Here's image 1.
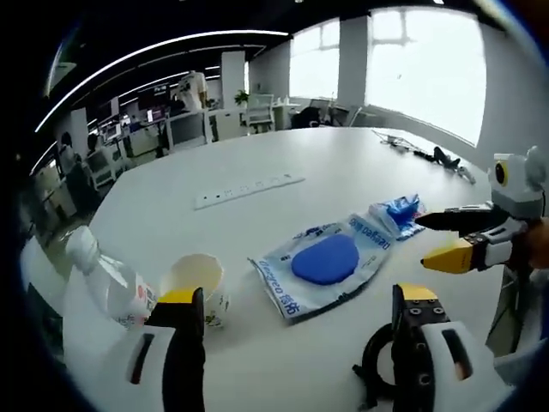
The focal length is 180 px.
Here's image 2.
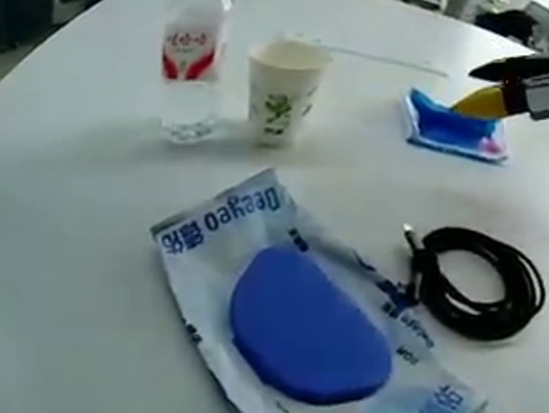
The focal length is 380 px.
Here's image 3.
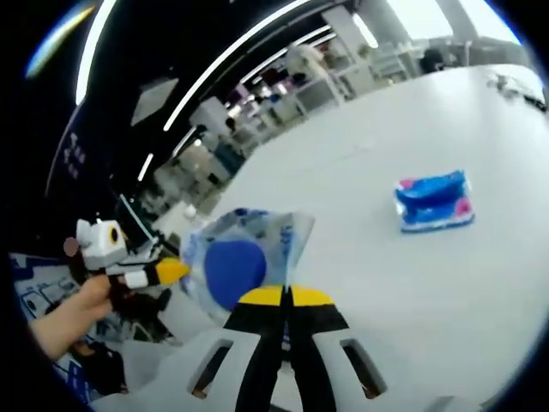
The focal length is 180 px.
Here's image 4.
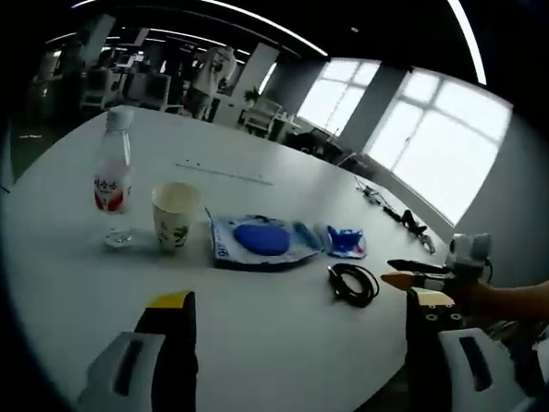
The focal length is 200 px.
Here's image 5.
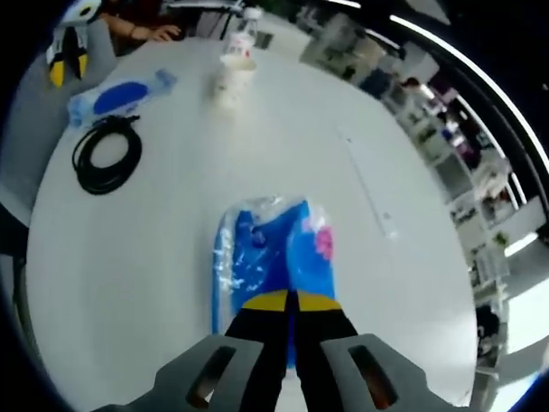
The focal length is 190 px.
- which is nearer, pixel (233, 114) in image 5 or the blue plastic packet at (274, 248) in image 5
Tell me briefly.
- The blue plastic packet at (274, 248) in image 5 is closer.
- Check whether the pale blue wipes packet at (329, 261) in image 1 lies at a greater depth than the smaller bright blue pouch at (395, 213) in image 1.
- no
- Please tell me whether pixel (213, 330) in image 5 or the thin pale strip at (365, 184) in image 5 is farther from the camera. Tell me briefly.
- The more distant is the thin pale strip at (365, 184) in image 5.
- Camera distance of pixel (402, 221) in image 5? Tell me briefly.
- Estimated at 349 mm.
